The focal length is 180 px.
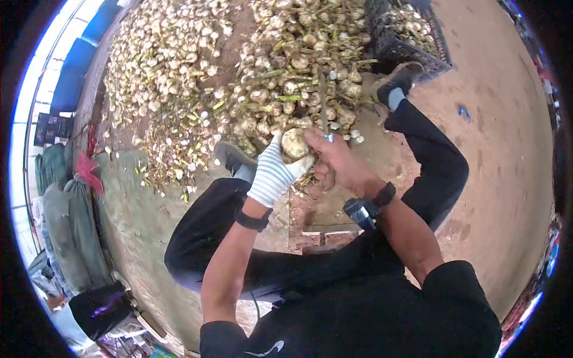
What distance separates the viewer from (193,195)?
0.77 meters

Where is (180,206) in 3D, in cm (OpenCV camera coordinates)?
(-53.5, 16.7, 78.3)

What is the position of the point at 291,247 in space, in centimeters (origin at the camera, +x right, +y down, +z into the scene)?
(1.4, 30.8, 70.9)

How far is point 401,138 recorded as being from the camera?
2.150ft

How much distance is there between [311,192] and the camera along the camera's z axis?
27.45 inches

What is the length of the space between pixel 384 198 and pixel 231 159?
0.52 m

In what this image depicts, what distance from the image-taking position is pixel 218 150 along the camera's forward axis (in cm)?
68.1

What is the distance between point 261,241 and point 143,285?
4.020 feet

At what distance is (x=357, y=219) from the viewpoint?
29.2cm

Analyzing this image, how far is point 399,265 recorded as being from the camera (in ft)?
1.16

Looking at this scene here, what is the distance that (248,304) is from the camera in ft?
2.44

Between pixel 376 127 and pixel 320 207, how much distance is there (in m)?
0.39

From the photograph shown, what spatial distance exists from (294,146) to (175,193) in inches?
29.45

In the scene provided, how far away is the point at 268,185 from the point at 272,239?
46.3 centimetres

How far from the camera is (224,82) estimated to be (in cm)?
73.9

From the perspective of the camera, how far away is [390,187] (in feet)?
0.96

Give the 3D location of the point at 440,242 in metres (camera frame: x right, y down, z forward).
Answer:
(0.814, 0.375, 0.669)
